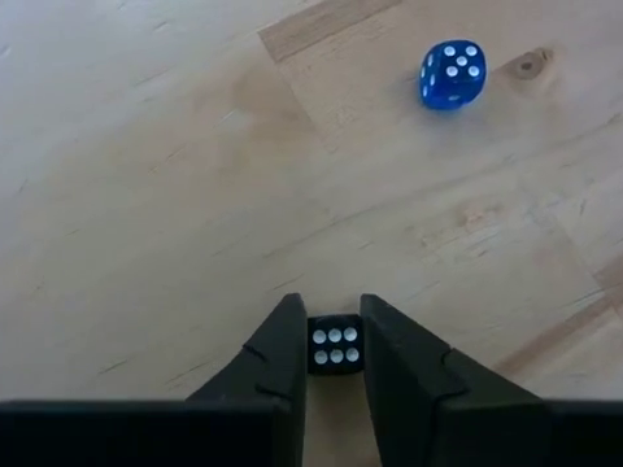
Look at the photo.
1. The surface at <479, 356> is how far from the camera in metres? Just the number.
0.11
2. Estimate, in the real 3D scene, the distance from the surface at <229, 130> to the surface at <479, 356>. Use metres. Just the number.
0.09
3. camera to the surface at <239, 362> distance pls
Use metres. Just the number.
0.07
